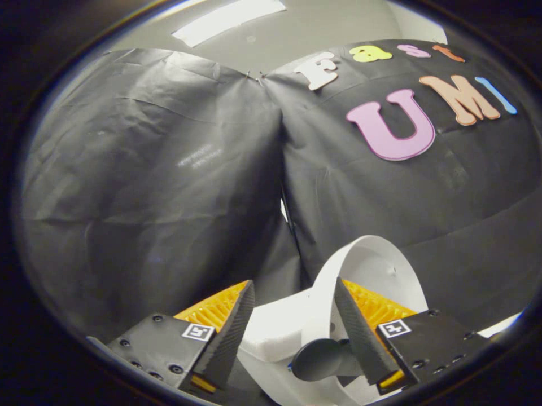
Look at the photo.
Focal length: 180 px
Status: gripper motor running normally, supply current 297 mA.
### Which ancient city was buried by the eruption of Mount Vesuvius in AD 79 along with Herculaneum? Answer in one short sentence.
The city was Pompeii.

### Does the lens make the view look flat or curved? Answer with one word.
Curved

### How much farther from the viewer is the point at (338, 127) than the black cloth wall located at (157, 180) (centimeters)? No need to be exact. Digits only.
22

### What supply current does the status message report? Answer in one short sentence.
The reported supply current is 297 mA.

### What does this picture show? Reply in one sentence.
A two-fingered gripper with yellow and black fingers is near a rounded white object, in front of black cloth with colourful letters on it.

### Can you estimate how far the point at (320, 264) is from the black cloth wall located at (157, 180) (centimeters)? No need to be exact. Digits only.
55

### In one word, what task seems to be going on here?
Grasping

